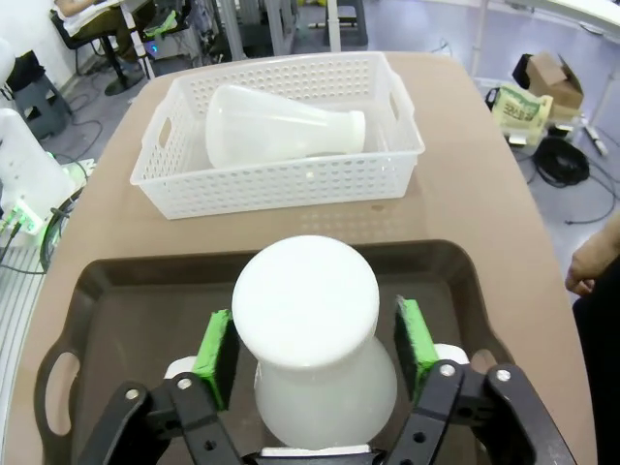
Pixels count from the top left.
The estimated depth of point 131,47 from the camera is 2.135 meters.
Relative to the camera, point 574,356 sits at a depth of 0.242 meters.
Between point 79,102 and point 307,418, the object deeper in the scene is point 79,102.
